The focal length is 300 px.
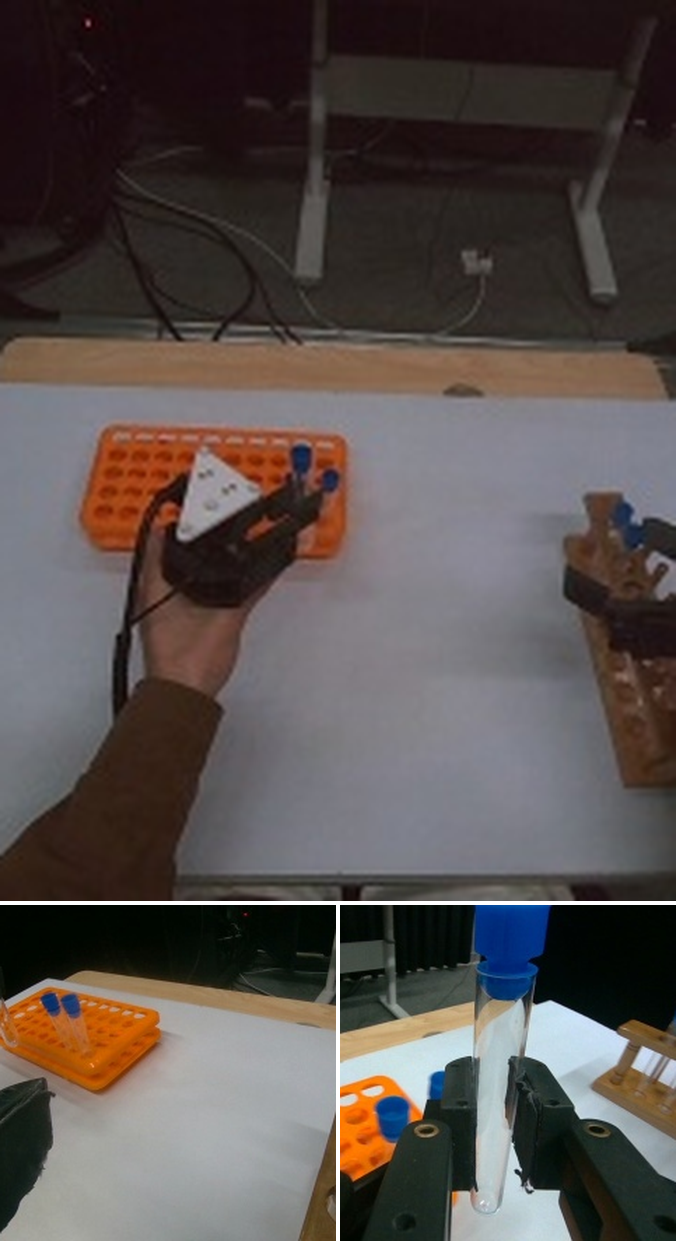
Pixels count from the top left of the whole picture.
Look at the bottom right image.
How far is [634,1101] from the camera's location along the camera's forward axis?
0.357 meters

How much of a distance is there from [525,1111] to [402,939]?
2.302 metres

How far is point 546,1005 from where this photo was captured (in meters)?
0.575

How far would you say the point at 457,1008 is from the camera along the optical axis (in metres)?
0.550

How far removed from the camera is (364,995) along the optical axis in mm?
1861

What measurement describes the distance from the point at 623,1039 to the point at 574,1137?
0.471m

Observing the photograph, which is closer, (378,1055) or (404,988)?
(378,1055)

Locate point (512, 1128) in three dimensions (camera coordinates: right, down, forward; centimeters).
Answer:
(0.1, 1.6, 9.0)

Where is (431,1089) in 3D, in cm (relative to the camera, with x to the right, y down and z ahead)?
(-3.9, 0.8, 15.2)

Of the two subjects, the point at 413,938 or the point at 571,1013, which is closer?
the point at 571,1013

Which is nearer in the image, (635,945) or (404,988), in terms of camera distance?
(635,945)

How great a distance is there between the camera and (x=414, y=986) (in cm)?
210.1

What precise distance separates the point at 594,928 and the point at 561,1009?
63.3 cm

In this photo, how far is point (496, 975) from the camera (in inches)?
2.39

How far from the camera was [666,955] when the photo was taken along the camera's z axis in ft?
2.980

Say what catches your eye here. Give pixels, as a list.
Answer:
- clear test tube (496, 1080)

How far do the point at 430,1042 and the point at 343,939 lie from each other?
5.867ft

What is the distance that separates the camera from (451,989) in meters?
2.161
